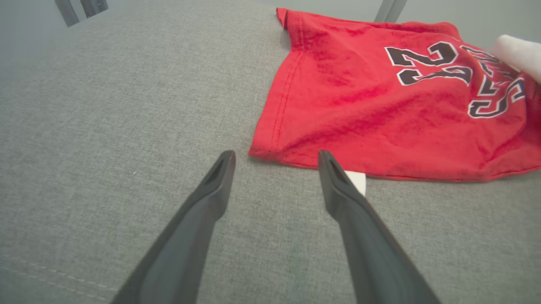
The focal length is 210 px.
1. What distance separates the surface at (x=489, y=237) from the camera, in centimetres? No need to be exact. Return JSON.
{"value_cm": 14}
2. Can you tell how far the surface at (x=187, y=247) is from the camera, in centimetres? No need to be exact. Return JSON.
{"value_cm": 6}
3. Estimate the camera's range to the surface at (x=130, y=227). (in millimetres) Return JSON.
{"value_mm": 122}
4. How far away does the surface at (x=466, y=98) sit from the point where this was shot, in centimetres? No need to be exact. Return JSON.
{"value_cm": 20}
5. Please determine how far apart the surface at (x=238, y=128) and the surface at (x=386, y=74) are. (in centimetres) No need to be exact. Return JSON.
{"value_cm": 19}
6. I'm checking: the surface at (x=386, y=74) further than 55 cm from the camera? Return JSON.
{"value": false}
